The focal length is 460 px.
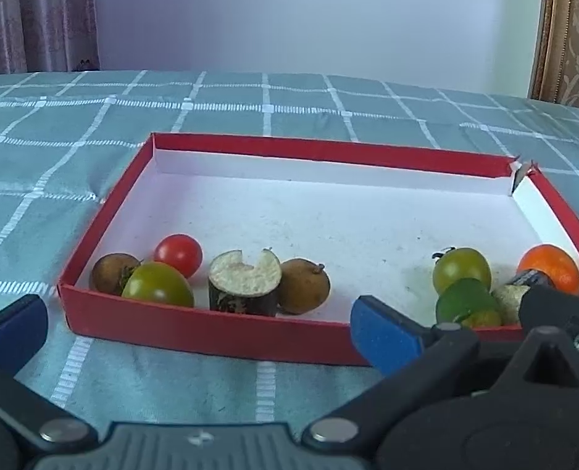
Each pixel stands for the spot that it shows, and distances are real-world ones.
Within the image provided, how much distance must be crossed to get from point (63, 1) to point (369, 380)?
1.259 metres

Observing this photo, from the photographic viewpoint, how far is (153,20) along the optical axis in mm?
1139

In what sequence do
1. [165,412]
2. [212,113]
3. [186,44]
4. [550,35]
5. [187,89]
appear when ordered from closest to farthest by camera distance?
[165,412], [212,113], [187,89], [550,35], [186,44]

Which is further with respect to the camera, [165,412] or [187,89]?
[187,89]

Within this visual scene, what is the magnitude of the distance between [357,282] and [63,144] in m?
0.305

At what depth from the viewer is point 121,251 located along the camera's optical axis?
0.881 ft

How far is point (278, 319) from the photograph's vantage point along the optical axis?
19.3 cm

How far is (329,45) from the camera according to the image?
109.6 centimetres

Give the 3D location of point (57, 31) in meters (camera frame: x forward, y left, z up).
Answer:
(1.050, 0.619, 0.557)

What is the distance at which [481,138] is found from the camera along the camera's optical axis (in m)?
0.499

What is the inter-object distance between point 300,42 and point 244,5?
177 mm

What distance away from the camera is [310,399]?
0.658ft

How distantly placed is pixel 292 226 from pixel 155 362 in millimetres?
139

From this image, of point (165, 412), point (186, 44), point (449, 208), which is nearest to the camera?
point (165, 412)

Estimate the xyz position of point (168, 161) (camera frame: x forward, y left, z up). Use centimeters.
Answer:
(35.1, 9.5, 5.8)

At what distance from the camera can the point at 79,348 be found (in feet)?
0.668

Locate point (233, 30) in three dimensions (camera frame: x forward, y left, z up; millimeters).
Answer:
(1119, 136, 536)

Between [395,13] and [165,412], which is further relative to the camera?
[395,13]

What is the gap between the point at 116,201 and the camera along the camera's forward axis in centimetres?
27.3

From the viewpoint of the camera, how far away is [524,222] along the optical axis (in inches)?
13.48

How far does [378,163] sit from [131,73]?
1.411 ft

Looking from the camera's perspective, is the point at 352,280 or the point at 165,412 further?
the point at 352,280

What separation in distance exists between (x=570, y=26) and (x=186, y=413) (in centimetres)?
110.2
